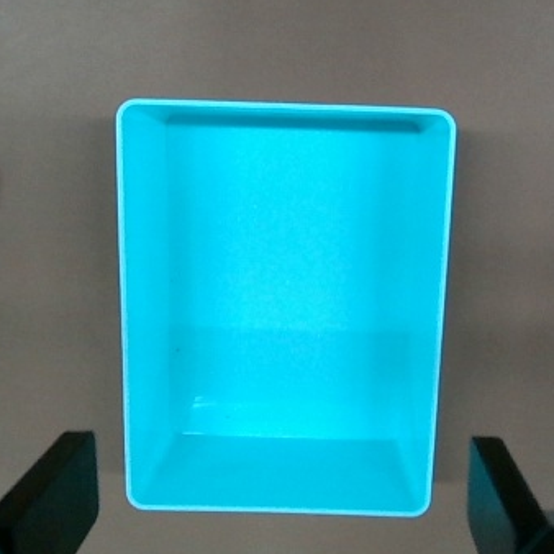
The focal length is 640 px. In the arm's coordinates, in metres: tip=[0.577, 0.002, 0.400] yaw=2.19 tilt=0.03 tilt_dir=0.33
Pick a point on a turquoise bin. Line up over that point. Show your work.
Turquoise bin: pixel (284, 228)
Where the gripper would land: (317, 220)
Error right in the picture ≈ -0.029 m
Error up in the picture ≈ -0.006 m
Picture right, in the arm's axes = (cos(yaw), sin(yaw)) = (cos(2.19), sin(2.19)) = (-0.580, 0.814)
Picture up, in the arm's axes = (-sin(yaw), cos(yaw)) = (-0.814, -0.580)
Move = error right × picture right + error up × picture up = -0.029 × (-0.580, 0.814) + (-0.006) × (-0.814, -0.580) = (0.022, -0.020) m
Target = tip + move = (0.577, 0.002) + (0.022, -0.020) = (0.599, -0.018) m
Length of the move = √(0.022² + (-0.020)²) = 0.030 m
Lined up already (within 0.02 m)? 0.030 ≥ 0.02, so no
